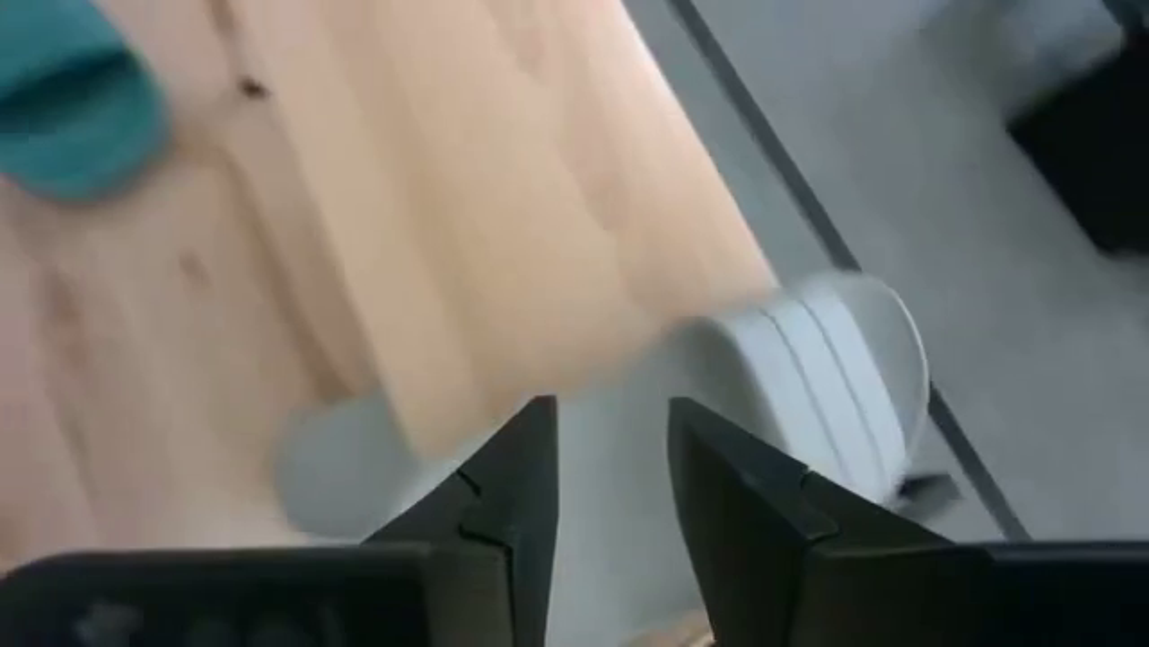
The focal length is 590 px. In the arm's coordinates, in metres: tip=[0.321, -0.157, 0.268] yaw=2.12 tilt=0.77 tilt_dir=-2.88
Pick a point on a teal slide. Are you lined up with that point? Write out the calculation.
Teal slide: pixel (81, 99)
Where the gripper would land if lowered vertically: (469, 509)
Gap right in the picture ≈ -0.254 m
Gap up in the picture ≈ 0.228 m
Picture right, in the arm's axes = (cos(yaw), sin(yaw)) = (cos(2.12), sin(2.12)) = (-0.522, 0.853)
Picture up, in the arm's axes = (-sin(yaw), cos(yaw)) = (-0.853, -0.522)
Move = gap right × picture right + gap up × picture up = -0.254 × (-0.522, 0.853) + 0.228 × (-0.853, -0.522) = (-0.062, -0.336) m
New position = tip + move = (0.321, -0.157) + (-0.062, -0.336) = (0.259, -0.493) m
Length of the move = √((-0.062)² + (-0.336)²) = 0.342 m
Lined up (within 0.02 m)? 0.342 ≥ 0.02, so no
